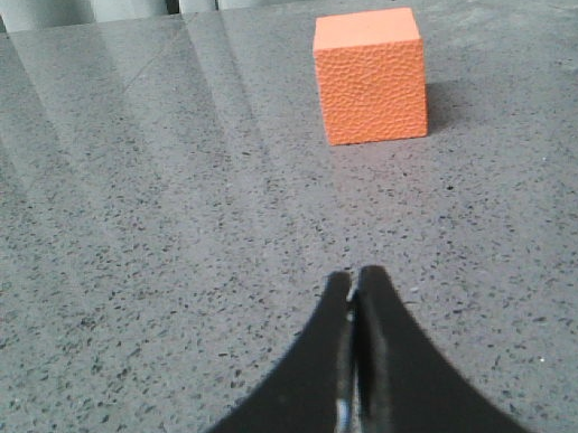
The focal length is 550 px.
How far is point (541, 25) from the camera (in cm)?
47.2
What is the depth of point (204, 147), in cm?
34.3
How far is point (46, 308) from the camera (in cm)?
23.0
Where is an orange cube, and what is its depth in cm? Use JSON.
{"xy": [366, 50], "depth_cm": 29.4}
